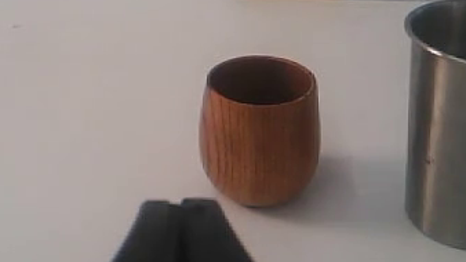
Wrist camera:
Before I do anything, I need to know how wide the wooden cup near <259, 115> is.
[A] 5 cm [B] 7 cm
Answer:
[B] 7 cm
